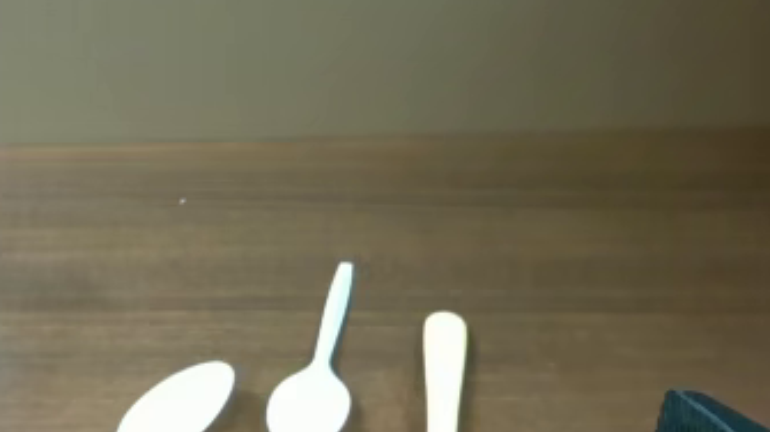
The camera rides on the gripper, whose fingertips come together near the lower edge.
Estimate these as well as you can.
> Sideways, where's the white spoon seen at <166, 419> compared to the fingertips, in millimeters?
58 left
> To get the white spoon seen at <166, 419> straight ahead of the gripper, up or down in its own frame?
down
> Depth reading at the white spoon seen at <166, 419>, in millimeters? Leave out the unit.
342
